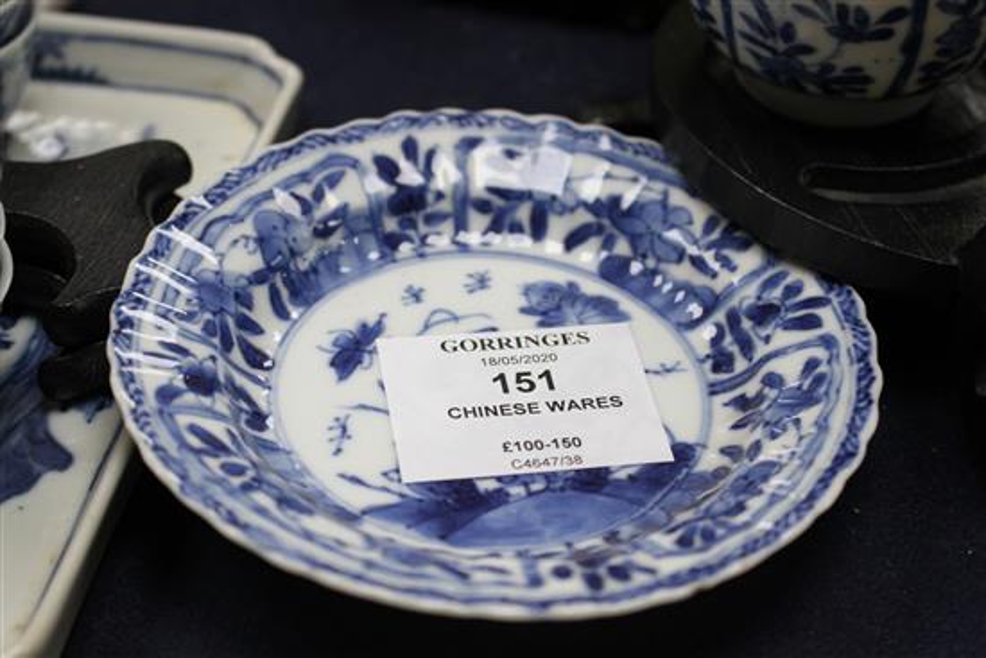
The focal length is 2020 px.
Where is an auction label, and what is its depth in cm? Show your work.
Location: (520, 404)
Edges: (388, 404), (653, 400)
Apparent size = sqrt((653 - 388)^2 + (404 - 400)^2) = 265 px
Physical size: about 5.3 cm
Distance from the camera = focal length * physical size / apparent size = 2020 * 5.3 / 265 = 40.4 cm
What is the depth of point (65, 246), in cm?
41.8
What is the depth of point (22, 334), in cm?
43.1
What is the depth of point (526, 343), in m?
0.416
